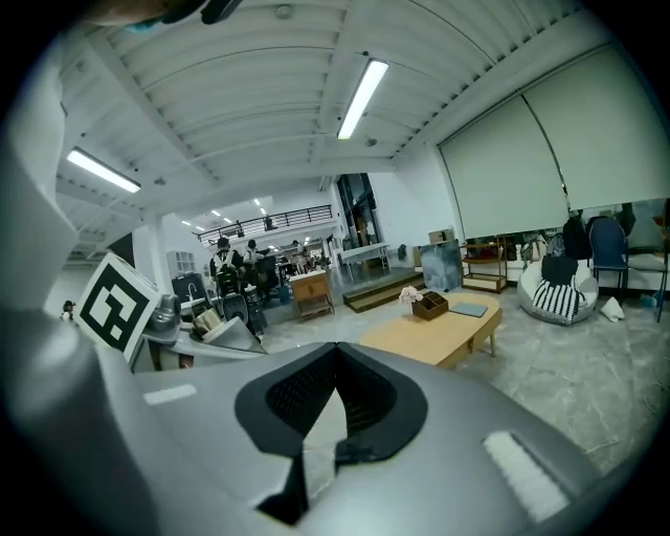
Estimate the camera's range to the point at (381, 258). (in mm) about 4384 mm
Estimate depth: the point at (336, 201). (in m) about 4.577 m
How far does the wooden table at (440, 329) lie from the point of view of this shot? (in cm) about 73.9 cm
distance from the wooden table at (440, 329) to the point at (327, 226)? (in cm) about 432.1 cm
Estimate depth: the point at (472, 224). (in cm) about 200.6 cm
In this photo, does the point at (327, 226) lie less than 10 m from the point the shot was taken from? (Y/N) Y
